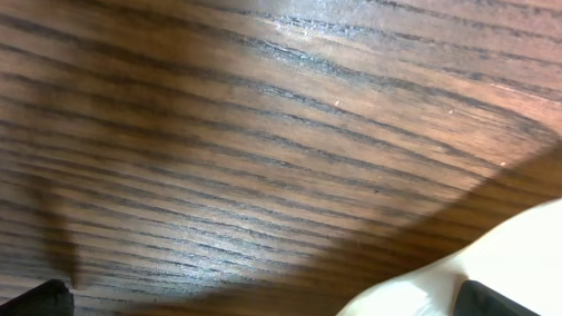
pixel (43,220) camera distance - 9.1 cm
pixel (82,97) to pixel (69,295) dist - 5.1 cm
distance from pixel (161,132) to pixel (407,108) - 6.6 cm
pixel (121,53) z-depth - 8.4 cm
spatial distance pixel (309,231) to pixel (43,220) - 7.4 cm
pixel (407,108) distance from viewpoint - 10.2 cm
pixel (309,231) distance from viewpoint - 10.7 cm
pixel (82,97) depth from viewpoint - 8.5 cm
